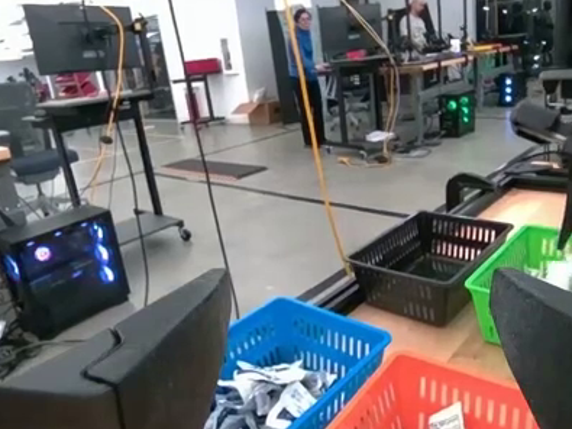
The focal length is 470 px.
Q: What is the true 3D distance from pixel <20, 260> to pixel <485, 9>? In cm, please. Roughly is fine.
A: About 453 cm.
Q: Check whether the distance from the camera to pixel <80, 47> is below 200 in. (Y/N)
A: Y.
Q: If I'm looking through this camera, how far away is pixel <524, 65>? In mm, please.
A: Depth: 4471 mm.
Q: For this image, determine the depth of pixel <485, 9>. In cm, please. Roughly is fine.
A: It's about 445 cm away.
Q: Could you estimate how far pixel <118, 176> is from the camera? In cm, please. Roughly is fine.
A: 367 cm from the camera.
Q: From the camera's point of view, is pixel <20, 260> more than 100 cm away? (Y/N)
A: Y.
